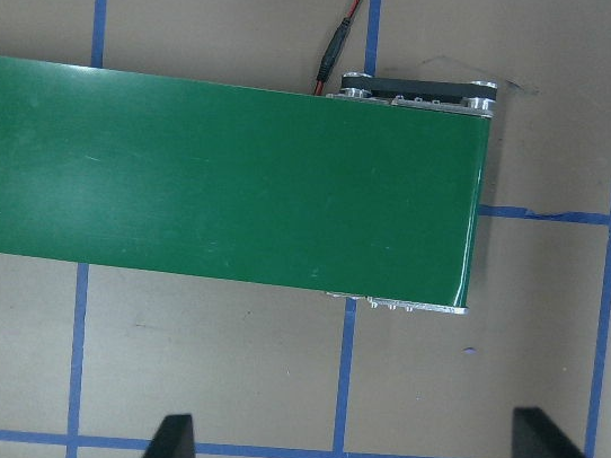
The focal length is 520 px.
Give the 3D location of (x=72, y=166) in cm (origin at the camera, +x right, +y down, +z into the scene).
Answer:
(-17.9, -4.8, 40.4)

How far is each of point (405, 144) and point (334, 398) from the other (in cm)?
24.2

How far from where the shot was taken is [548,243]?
47.7 cm

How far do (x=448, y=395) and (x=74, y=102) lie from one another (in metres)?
0.408

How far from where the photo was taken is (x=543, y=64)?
468 mm

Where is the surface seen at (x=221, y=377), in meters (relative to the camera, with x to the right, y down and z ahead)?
(-0.077, 0.136, 0.481)

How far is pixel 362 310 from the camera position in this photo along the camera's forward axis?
18.85 inches

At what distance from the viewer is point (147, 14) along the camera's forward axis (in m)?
0.462

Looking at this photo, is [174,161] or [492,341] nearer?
[174,161]

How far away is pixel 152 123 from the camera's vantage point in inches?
15.85

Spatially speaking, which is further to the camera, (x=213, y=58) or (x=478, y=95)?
(x=213, y=58)

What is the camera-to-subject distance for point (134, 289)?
47.5 cm

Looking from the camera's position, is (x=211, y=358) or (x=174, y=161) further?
(x=211, y=358)

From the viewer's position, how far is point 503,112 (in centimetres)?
47.0

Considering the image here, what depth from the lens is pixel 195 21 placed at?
463mm

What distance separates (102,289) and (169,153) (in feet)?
0.508

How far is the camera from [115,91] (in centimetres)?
40.1

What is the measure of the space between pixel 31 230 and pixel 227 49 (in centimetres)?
22.3

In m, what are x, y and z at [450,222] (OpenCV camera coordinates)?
(0.114, -0.005, 0.408)

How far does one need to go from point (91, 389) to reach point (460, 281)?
342 millimetres

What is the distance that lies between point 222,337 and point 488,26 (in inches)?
14.63
